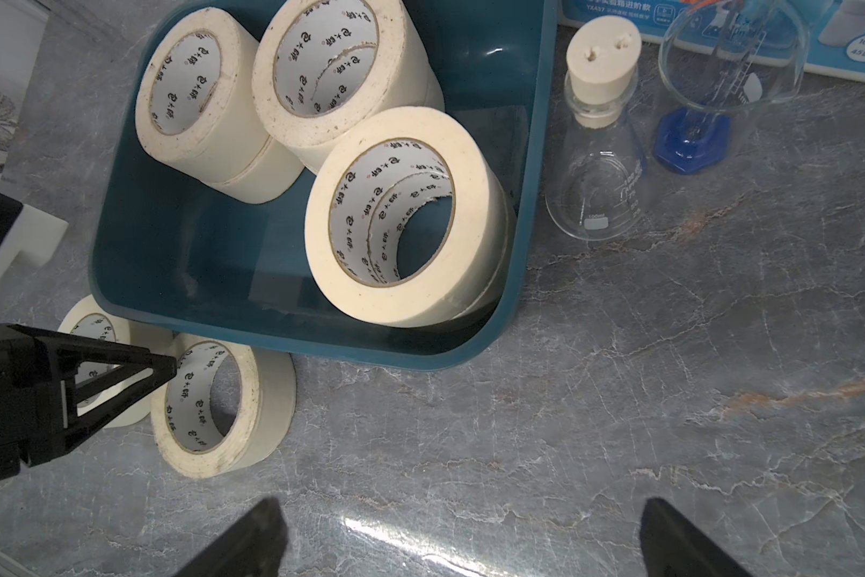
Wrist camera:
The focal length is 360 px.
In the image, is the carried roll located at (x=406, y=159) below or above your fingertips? The carried roll located at (x=406, y=159) appears above the fingertips in the image.
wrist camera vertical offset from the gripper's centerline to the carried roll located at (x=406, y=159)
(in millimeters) Shift 67 mm up to line up.
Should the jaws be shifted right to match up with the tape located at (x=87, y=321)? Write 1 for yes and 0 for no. 0
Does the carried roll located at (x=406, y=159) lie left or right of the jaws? Hmm, left.
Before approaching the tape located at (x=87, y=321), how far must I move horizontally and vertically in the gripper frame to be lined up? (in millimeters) To center the tape located at (x=87, y=321) on the tool axis, the gripper moves 361 mm left and 75 mm down.
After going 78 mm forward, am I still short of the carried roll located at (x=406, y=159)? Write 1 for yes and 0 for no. 1
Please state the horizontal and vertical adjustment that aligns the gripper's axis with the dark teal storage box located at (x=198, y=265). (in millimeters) It's 256 mm left and 30 mm down in the gripper's frame.
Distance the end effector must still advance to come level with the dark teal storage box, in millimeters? Approx. 271 mm.
